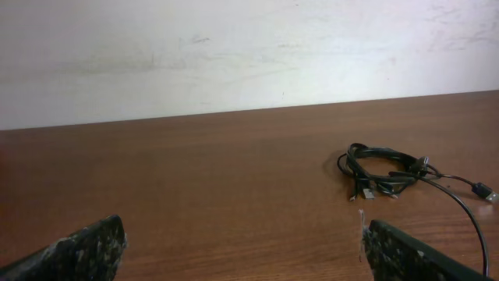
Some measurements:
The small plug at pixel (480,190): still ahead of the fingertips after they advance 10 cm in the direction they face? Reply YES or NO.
YES
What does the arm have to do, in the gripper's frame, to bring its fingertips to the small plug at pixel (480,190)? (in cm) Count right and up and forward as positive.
30.2, -13.0, 19.6
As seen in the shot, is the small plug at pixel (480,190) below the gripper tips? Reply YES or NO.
NO
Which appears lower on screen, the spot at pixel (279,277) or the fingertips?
the spot at pixel (279,277)
